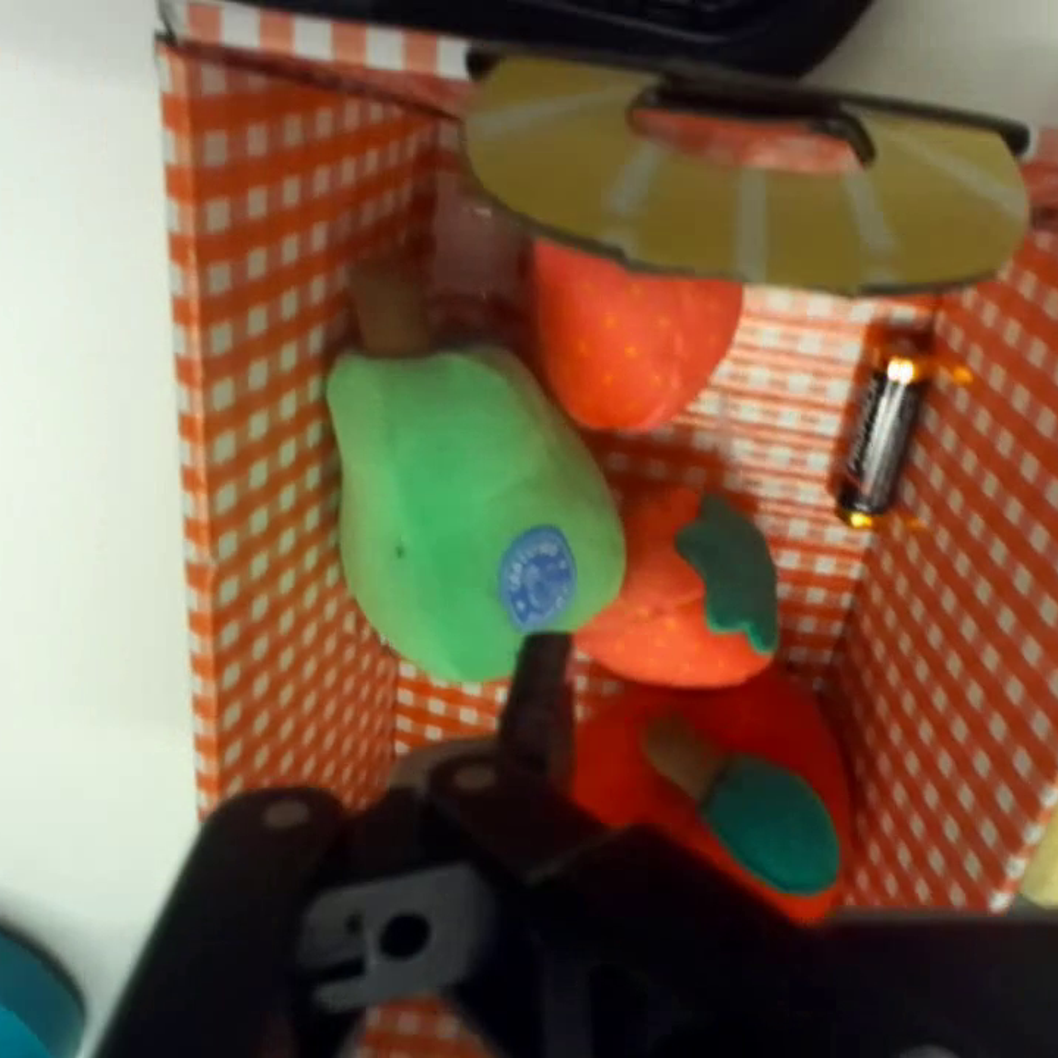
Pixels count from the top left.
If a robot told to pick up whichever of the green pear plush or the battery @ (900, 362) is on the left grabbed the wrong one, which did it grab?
the battery
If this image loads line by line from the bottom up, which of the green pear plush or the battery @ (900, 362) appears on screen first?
the green pear plush
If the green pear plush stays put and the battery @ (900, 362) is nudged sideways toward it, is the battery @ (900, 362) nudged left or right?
left
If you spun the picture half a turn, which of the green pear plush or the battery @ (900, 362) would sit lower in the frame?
the battery
